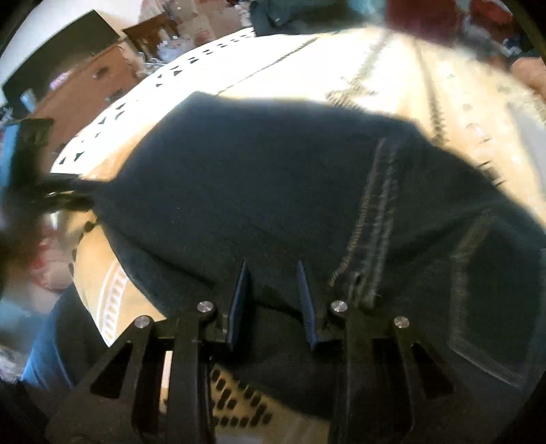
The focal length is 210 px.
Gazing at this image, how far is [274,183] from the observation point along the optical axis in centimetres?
15.9

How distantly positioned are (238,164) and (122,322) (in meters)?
0.166

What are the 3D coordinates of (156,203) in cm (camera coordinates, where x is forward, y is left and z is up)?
(16.6, 10.5, 2.1)

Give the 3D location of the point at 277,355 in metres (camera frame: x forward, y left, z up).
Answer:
(0.098, -0.001, -0.068)

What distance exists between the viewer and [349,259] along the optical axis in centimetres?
12.7

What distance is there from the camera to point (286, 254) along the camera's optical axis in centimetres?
13.2

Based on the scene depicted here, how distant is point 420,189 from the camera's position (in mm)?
142

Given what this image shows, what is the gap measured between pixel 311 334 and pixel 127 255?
6.09 inches

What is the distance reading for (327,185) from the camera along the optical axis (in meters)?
0.153

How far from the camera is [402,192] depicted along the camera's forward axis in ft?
0.467

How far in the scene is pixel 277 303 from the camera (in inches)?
4.49

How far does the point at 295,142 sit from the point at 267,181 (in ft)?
0.158

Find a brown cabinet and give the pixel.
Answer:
(85, 89)

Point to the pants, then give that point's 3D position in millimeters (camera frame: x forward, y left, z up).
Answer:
(273,170), at (166, 2, 45)

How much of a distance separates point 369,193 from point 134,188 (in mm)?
214

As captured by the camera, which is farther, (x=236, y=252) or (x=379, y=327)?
(x=236, y=252)

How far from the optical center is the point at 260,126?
19.1 cm

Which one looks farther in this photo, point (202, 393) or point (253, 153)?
point (253, 153)
